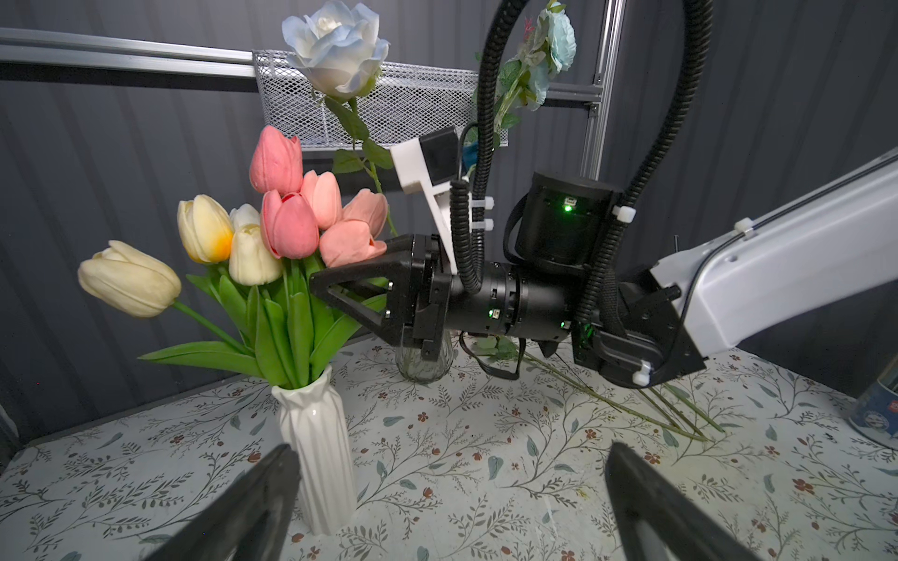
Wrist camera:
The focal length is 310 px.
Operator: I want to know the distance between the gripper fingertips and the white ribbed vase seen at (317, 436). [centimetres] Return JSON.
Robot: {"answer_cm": 24.0}
